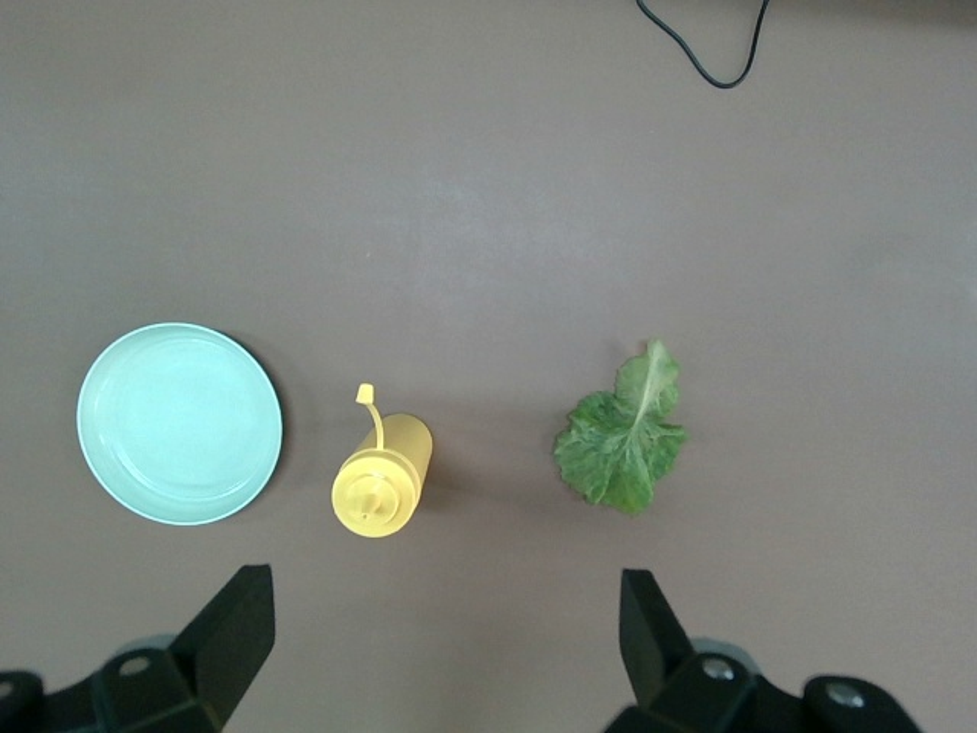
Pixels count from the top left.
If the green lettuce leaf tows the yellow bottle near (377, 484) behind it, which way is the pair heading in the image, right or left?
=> right
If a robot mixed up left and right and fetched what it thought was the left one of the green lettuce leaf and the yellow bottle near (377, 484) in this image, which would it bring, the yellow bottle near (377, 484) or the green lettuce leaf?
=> the green lettuce leaf
